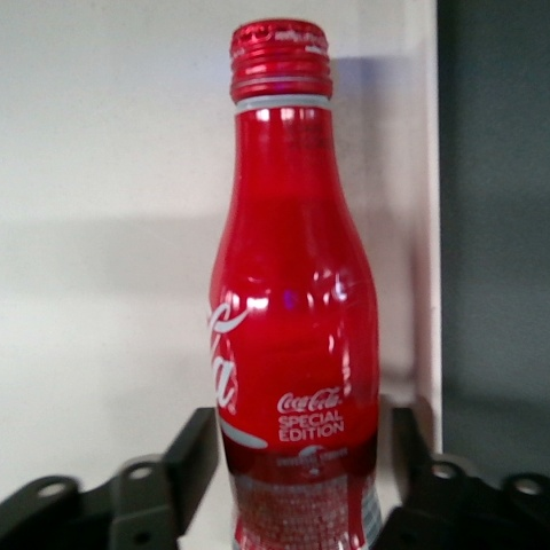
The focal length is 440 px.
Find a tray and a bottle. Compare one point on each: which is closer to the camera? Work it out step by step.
Tray: pixel (81, 173), depth ~ 17.7 cm
Bottle: pixel (296, 287), depth ~ 11.5 cm
Compare the depths: 11.5 < 17.7
Closer to the camera: bottle
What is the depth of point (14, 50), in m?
0.173
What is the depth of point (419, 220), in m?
0.158
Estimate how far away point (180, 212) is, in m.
0.172
